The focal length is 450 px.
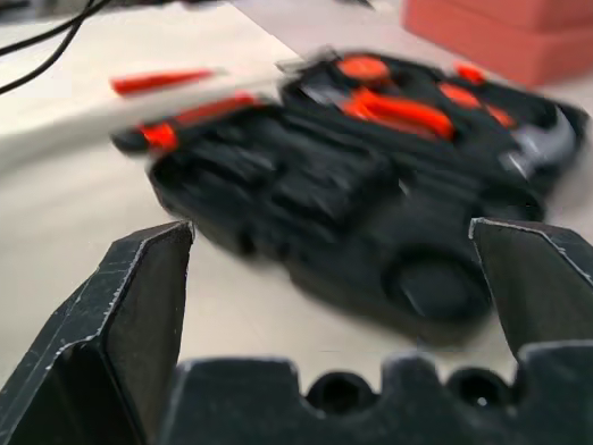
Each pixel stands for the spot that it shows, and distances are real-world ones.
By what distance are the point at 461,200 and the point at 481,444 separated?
0.259 m

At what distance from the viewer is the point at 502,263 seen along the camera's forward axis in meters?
0.089

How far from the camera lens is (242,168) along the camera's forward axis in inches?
12.15

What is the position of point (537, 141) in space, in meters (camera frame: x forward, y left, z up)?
(0.335, -0.183, 0.062)

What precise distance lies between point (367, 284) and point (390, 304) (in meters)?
0.017

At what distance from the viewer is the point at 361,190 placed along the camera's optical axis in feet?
0.934

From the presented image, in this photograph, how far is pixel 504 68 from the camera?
48.2 centimetres

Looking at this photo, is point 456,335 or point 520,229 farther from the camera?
point 456,335

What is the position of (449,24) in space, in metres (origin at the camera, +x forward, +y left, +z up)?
(0.540, -0.186, 0.241)

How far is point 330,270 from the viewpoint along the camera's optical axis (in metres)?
0.243

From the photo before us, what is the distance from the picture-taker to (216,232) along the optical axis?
287 millimetres

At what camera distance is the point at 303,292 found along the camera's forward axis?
266 mm

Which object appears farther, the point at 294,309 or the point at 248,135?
the point at 248,135

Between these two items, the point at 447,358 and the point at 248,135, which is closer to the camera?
the point at 447,358

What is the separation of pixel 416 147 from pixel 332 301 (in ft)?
0.435

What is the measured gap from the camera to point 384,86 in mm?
429

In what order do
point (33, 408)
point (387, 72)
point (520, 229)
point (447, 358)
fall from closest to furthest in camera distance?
point (33, 408) < point (520, 229) < point (447, 358) < point (387, 72)

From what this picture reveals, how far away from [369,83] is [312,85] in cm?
5.4

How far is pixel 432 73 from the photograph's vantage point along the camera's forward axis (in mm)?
442

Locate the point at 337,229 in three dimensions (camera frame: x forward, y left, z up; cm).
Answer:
(26.3, -2.5, -0.4)

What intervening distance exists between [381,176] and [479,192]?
0.064 metres

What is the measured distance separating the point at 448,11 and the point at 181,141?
38.6 centimetres

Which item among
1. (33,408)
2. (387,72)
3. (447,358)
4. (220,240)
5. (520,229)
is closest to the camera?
(33,408)
